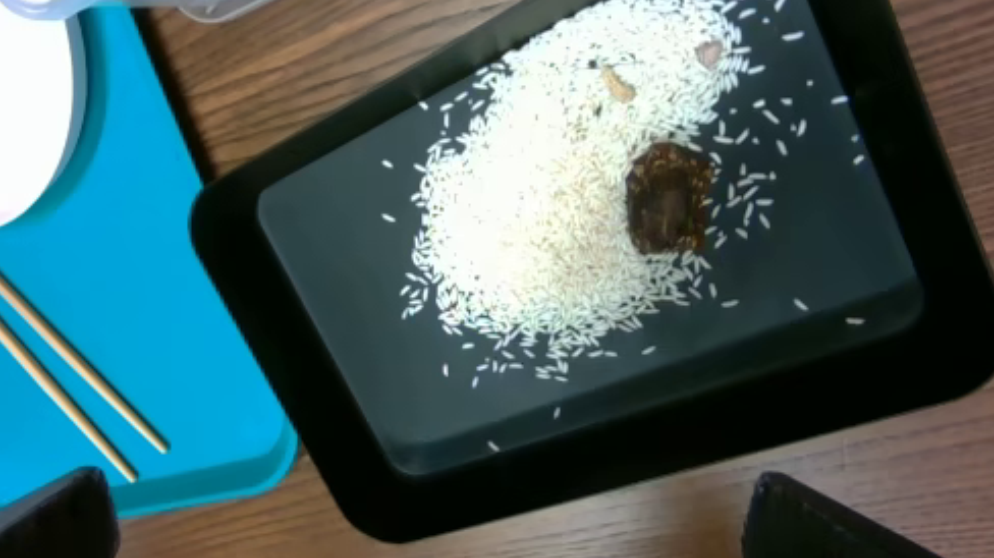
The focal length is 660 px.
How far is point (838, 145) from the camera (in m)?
0.244
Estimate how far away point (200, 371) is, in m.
0.361
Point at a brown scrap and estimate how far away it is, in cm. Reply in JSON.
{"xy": [669, 182], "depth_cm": 25.8}
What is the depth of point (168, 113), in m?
0.310
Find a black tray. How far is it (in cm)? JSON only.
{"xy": [768, 375], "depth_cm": 27.3}
